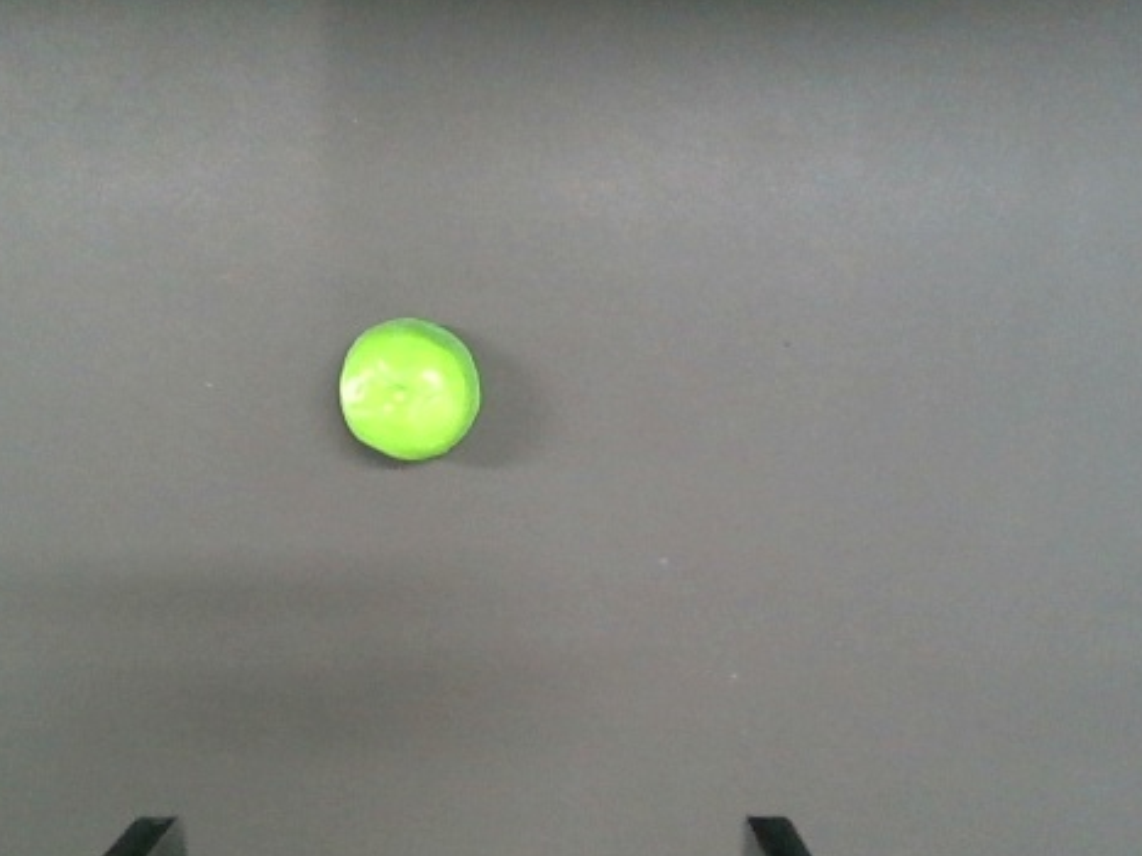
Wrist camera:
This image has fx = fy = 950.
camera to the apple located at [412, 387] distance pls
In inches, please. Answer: 19.5 inches
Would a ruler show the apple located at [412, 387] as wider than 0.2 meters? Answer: nope
